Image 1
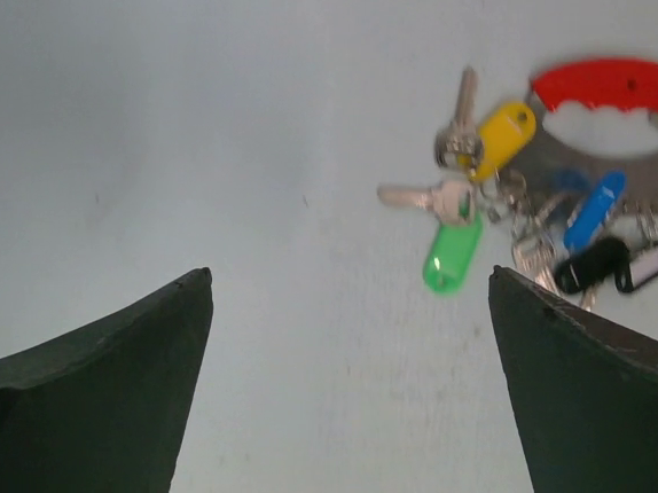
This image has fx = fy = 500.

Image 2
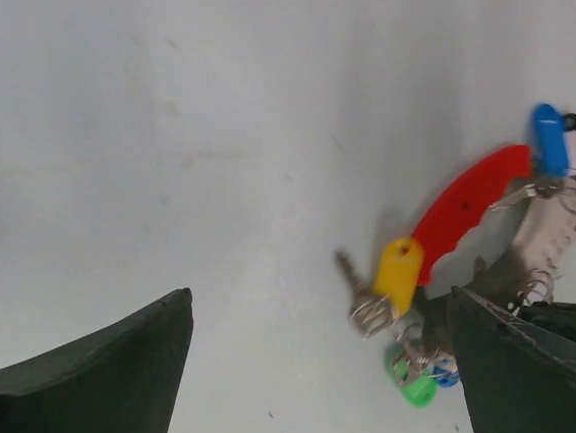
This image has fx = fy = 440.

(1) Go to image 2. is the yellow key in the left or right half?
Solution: right
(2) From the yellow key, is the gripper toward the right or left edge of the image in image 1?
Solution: left
